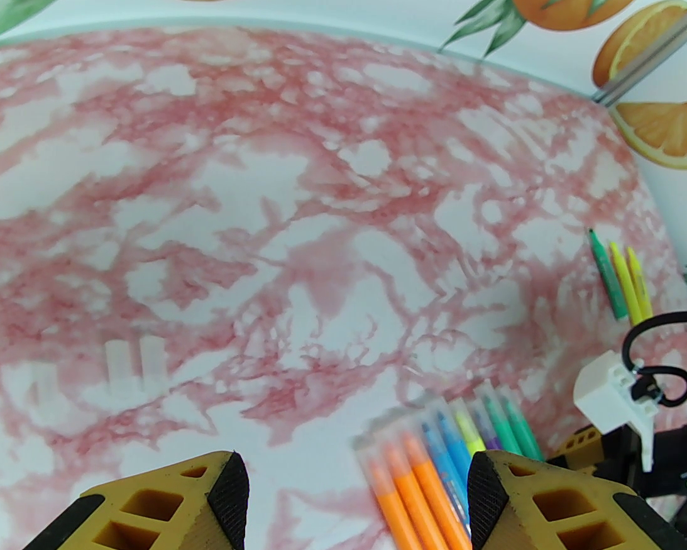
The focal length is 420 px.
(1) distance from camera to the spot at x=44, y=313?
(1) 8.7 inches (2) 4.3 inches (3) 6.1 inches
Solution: (1)
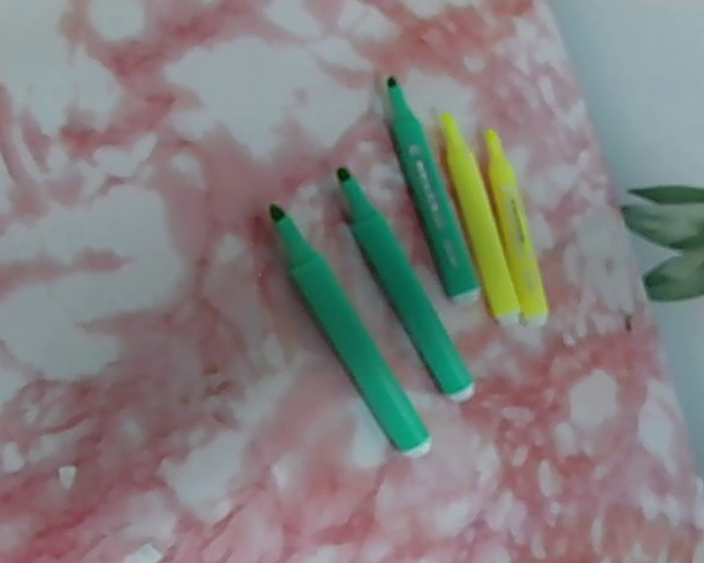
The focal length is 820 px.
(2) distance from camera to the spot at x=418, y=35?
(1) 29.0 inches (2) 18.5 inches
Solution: (2)
